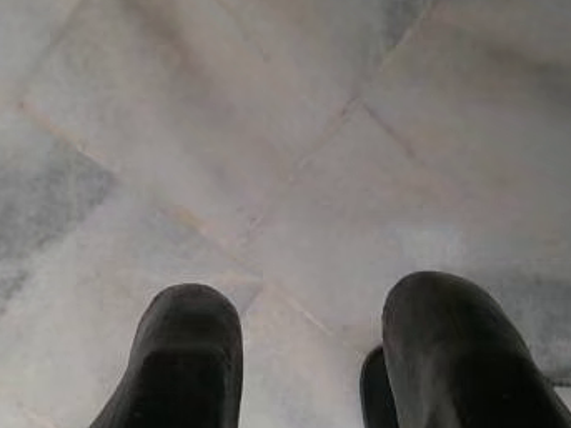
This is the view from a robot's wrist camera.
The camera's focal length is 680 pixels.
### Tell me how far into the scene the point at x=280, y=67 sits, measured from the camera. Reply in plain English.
Close to 67.1 centimetres.

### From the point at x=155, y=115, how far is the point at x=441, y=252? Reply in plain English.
roughly 30.6 centimetres

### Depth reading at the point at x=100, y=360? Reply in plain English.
I'd say 65.9 centimetres.

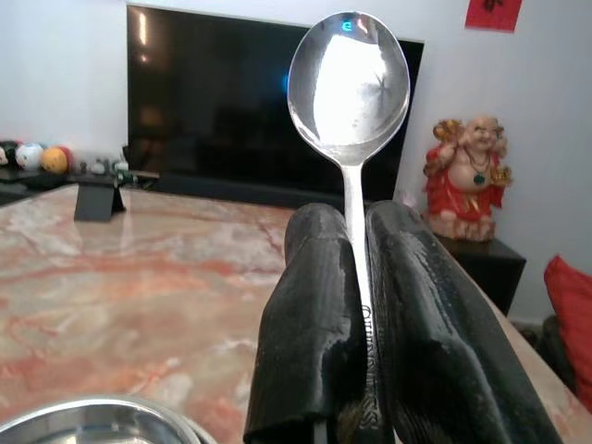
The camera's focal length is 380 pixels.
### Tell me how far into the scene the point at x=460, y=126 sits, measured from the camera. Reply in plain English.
Close to 137.9 centimetres.

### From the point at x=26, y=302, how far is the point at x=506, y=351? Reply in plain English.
roughly 49.7 centimetres

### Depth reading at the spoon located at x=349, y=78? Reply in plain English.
I'd say 12.2 centimetres.

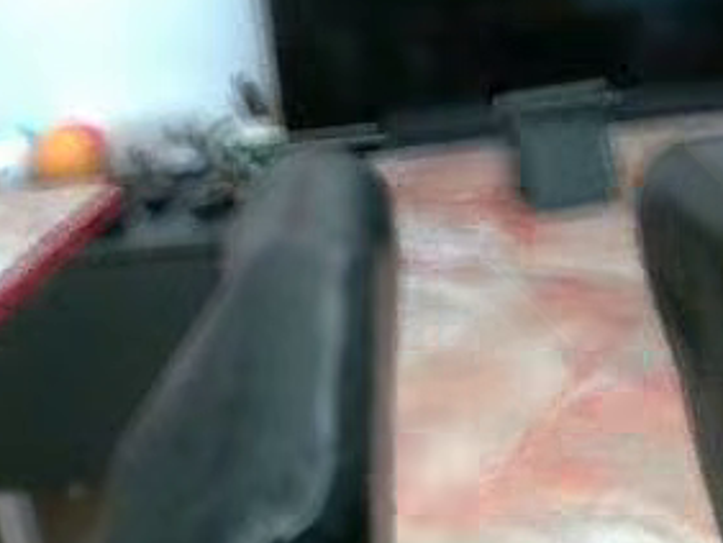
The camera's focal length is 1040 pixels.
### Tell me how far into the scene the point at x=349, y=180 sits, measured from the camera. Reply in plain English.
Close to 9.4 centimetres.

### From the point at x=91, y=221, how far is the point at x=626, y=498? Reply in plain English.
roughly 64.7 centimetres

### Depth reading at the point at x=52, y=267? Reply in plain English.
I'd say 82.5 centimetres.

